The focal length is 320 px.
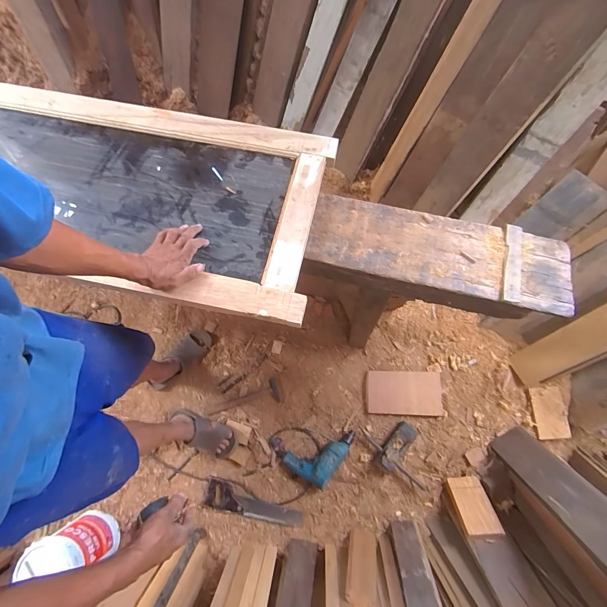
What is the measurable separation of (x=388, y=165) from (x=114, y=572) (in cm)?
121.6

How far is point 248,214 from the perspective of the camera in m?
0.709

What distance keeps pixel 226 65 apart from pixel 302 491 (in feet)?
4.720

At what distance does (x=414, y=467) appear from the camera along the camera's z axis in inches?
41.95

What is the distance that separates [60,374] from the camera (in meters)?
0.514

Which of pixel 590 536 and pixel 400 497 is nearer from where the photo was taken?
pixel 590 536

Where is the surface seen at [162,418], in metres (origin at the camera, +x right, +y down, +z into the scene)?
(-0.520, 0.424, 1.165)

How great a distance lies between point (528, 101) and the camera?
72.8cm

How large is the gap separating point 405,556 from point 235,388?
735 millimetres

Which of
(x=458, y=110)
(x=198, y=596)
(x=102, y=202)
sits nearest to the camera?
(x=102, y=202)

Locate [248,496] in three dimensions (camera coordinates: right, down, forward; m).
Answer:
(-0.188, 0.655, 1.070)

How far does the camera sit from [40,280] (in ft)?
4.324

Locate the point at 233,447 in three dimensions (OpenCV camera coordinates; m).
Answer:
(-0.237, 0.487, 1.065)

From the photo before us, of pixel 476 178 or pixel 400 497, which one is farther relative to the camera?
pixel 400 497

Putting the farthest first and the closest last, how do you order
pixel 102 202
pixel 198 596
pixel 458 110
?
1. pixel 198 596
2. pixel 458 110
3. pixel 102 202

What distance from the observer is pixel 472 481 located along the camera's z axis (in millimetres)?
1003

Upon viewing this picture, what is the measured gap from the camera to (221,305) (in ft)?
2.029

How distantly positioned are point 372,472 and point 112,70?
1.676 meters

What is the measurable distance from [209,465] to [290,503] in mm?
308

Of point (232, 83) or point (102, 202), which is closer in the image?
point (102, 202)

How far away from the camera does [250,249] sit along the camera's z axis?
67.7 centimetres

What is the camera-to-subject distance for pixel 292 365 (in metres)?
1.221

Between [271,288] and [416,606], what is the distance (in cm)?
80.5
